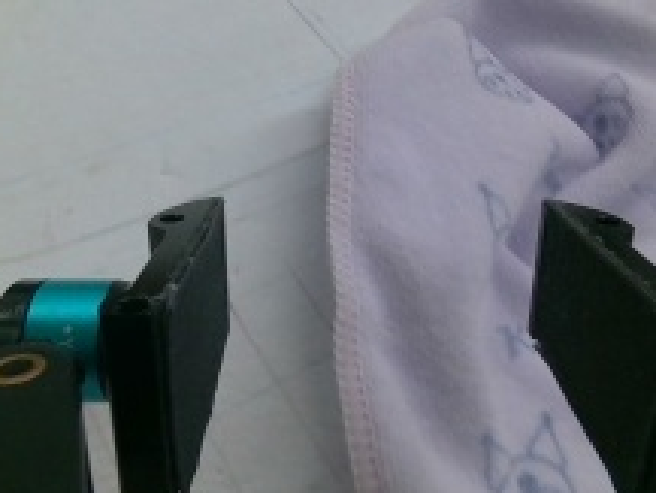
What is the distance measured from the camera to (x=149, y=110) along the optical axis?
193 millimetres

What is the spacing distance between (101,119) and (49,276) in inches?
2.11

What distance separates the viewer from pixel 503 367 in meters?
0.161

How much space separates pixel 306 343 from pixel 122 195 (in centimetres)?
6.3

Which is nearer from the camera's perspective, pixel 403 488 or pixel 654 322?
pixel 654 322

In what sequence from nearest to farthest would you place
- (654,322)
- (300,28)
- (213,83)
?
(654,322)
(213,83)
(300,28)

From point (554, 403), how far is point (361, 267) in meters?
0.060

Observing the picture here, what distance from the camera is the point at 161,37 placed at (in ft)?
0.697

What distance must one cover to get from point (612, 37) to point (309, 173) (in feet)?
0.394

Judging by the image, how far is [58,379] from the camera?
65 mm

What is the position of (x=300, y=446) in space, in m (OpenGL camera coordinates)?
(-0.006, -0.044, -0.147)

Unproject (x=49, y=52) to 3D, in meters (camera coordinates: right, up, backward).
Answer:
(-0.085, 0.059, -0.197)

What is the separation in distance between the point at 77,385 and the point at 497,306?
12.3 cm

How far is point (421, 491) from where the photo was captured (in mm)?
111

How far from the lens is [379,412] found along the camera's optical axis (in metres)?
0.116

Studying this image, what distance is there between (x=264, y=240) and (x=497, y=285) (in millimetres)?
62

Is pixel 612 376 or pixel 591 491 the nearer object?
pixel 612 376

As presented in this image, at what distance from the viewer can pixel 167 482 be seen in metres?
0.074

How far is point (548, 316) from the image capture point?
0.324ft

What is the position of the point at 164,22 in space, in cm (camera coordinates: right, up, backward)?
(-5.5, 7.5, -21.7)

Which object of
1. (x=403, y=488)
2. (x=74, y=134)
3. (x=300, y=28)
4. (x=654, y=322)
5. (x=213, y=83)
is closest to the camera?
(x=654, y=322)

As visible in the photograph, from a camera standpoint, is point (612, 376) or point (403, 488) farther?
point (403, 488)

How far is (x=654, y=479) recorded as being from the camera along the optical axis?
2.92 inches
